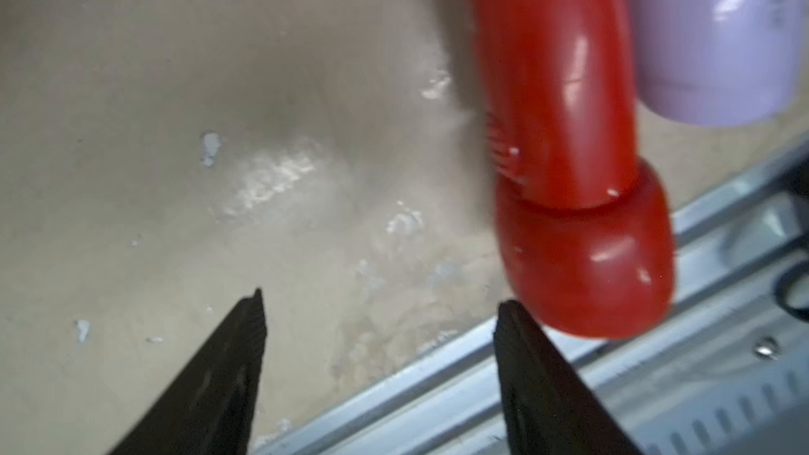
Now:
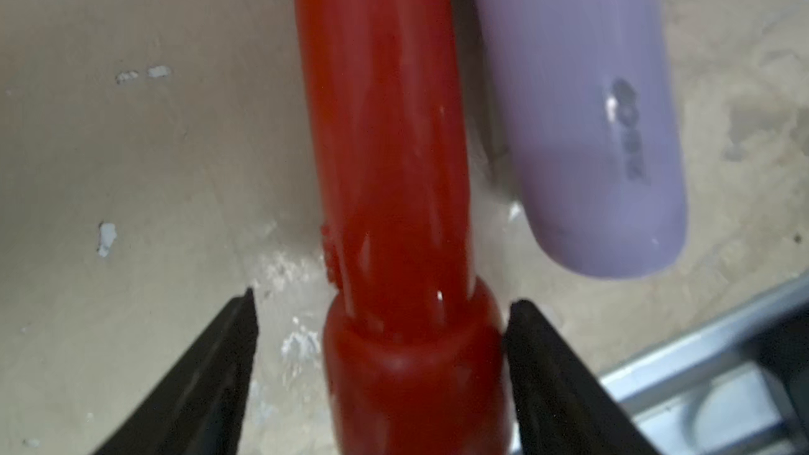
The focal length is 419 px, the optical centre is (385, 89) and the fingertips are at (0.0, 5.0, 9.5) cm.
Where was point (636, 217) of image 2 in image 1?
[767, 65]
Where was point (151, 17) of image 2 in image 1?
out of view
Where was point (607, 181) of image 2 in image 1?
[747, 33]
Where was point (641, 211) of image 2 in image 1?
[772, 59]
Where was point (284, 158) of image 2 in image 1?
[389, 52]
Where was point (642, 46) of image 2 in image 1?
out of view
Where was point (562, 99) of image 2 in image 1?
out of view
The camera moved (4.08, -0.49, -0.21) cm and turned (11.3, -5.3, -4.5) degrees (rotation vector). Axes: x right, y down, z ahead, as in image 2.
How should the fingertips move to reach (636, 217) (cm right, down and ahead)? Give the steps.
In image 1: (767, 65)
Lens distortion: small
Without the rotation = (767, 65) rotated by (-11.3, 5.3, 4.5) degrees = (849, 185)
Parallax in x = 849 - 636 = 213 px
Pixels from centre = 849 - 385 = 464 px
Depth = (focal length * move right - pixels from centre * move ahead) / parallax = (419 * 4.08 - 464 * (-0.21)) / 213 = (1709.52 - (-97.44)) / 213 = 1806.96 / 213 = 8.5 cm
Right of the camera: about 5.1 cm
Down from the camera: about 2.4 cm
Offset = (right, down, depth) - fingertips = (5.1, 2.4, 8.5) - (0.0, 5.0, 9.5) = (5.1, -2.6, -1.0) cm
Is that point where the fingertips would close? no
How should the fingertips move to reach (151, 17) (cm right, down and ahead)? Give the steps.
In image 1: out of view, so can't triangulate
Depth by eye: about 11.6 cm
Right of the camera = (x - centre x) * depth / focal length = (151 - 385) * 11.6 / 419 = -6.5 cm
Down from the camera = (y - centre y) * depth / focal length = (17 - 89) * 11.6 / 419 = -2.0 cm
Offset = (right, down, depth) - fingertips = (-6.5, -2.0, 11.6) - (0.0, 5.0, 9.5) = (-6.5, -7.0, 2.1) cm
Is that point where the fingertips would close? no
